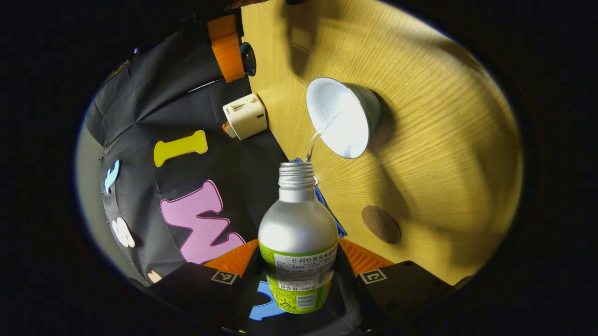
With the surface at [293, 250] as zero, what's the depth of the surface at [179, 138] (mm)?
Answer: 426 mm.
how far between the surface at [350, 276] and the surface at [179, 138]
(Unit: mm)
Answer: 769 mm.
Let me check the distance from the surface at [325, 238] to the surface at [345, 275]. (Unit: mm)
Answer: 35 mm.
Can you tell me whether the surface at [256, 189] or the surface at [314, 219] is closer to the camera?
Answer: The surface at [314, 219].
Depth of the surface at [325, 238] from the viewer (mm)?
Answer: 89 mm.
